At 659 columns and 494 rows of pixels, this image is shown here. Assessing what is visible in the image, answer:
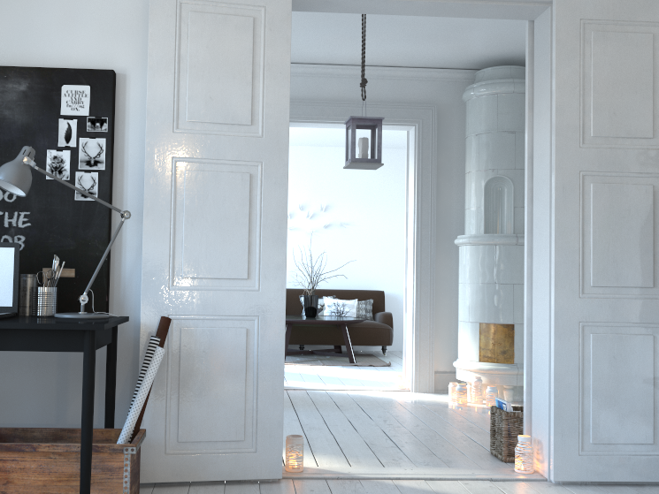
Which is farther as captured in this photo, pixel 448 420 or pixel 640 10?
pixel 448 420

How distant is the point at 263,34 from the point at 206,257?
1.09 metres

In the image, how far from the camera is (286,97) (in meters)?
3.69

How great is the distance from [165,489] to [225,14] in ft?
7.15

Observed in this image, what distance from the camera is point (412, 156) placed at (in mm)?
6983

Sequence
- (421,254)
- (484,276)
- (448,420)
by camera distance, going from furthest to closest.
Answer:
(421,254) > (484,276) > (448,420)

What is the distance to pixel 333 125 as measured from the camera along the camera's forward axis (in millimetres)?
6949

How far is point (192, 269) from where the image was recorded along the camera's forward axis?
3540 millimetres

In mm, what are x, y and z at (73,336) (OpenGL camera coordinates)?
(-963, -337, -2904)

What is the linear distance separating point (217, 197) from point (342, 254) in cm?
729

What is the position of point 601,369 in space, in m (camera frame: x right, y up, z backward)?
(1.28, -0.58, -3.80)

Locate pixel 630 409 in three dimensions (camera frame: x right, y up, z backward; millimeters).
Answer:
(1417, -769, -3801)

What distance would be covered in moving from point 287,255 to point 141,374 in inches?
294

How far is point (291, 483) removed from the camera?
361cm

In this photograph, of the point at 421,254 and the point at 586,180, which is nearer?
the point at 586,180

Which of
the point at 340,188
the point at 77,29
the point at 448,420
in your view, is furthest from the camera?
the point at 340,188

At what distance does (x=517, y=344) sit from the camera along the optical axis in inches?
248

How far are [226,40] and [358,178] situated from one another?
734cm

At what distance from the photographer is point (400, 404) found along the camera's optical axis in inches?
241

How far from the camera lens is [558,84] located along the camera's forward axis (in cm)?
383

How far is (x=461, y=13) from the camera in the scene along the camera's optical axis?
4.04m

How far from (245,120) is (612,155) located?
69.4 inches

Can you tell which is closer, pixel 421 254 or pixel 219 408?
pixel 219 408
